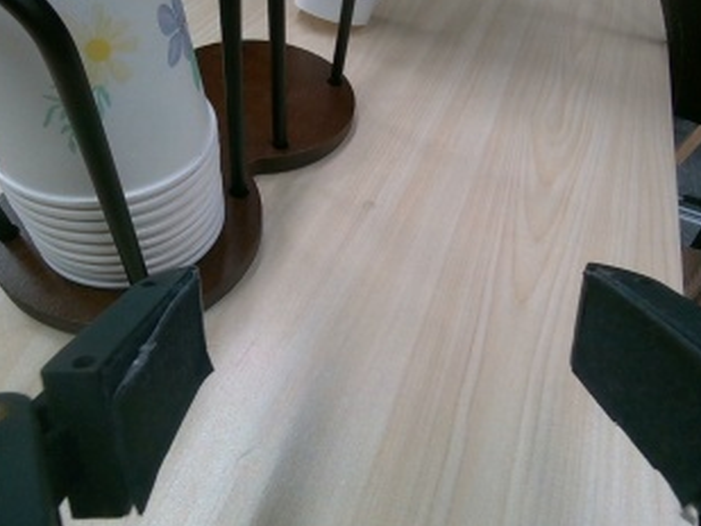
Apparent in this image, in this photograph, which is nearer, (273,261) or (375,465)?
(375,465)

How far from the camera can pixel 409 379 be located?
0.603 ft

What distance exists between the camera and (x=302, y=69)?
0.282 meters

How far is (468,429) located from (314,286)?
0.265 feet

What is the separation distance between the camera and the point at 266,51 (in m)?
0.289

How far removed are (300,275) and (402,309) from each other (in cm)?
4.5

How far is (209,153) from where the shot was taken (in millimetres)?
167

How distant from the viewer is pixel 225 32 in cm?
15.8

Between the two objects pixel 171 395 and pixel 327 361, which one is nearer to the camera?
pixel 171 395

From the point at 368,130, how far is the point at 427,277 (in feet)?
0.333

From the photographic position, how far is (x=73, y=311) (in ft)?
0.564

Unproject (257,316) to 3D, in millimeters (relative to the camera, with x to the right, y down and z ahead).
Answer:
(-36, 21, 192)

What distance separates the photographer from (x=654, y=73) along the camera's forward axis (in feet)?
1.158

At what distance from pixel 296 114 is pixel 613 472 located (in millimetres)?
210

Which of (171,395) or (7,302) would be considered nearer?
(171,395)

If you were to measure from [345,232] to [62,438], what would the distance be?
0.554ft

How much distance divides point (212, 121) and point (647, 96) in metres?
0.304

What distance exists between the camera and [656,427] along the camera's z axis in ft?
0.252

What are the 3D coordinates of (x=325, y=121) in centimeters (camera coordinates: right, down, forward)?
(-1.3, -7.4, 25.6)

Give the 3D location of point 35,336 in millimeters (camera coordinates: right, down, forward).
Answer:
(-114, 27, 175)

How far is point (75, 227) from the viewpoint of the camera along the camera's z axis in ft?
0.499

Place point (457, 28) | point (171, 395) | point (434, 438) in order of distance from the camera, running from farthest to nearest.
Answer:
point (457, 28) > point (434, 438) > point (171, 395)

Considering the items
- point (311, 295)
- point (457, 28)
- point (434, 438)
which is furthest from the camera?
point (457, 28)
